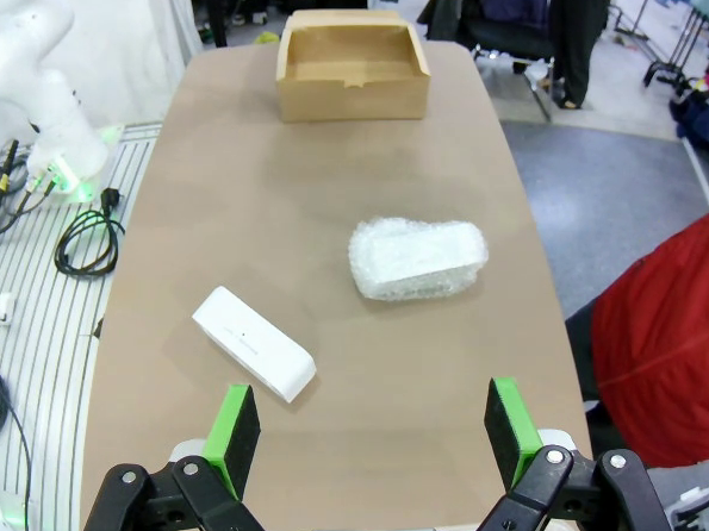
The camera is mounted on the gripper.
What depth does the camera see the open cardboard box at pixel x=352, y=66 at?
790mm, roughly.
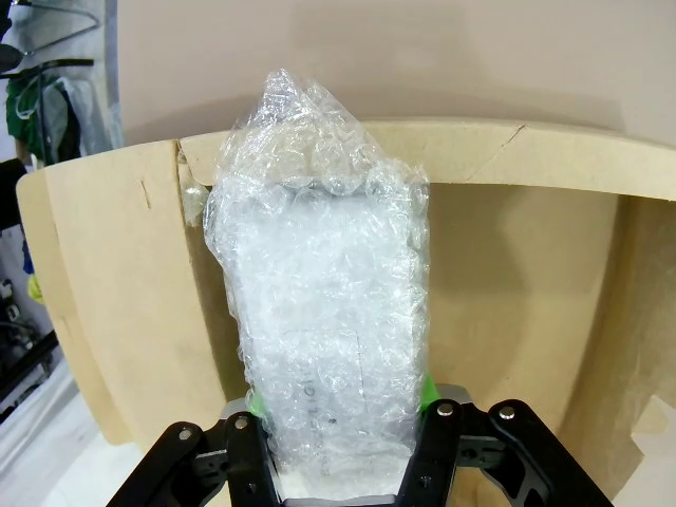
What depth does the camera see the spot at pixel x=481, y=335 at?
206mm, roughly.
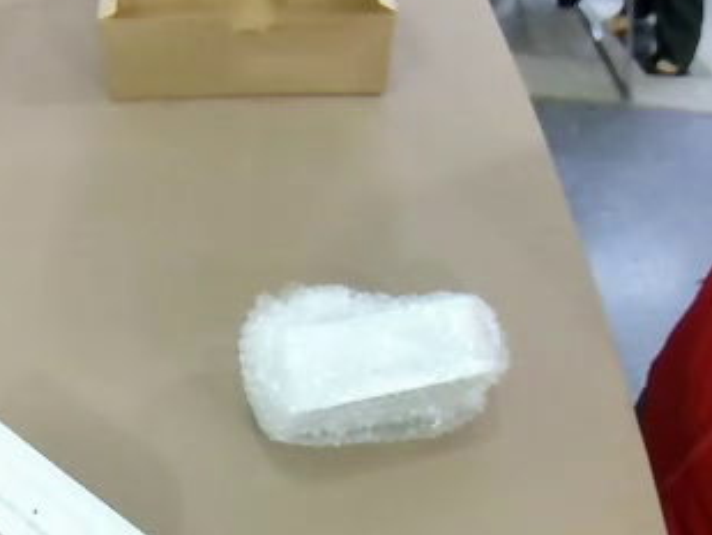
What depth does the camera see the wrapped clock at pixel x=369, y=367 at?
463mm, roughly.
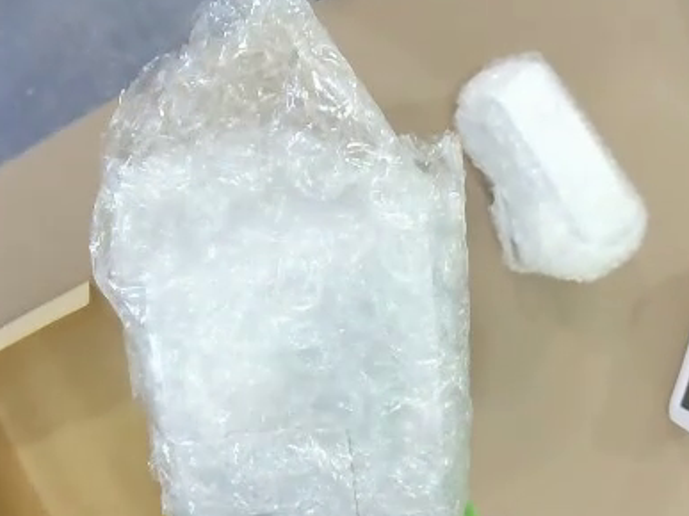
What depth does the camera see the spot at pixel x=271, y=266 at?
91mm, roughly.
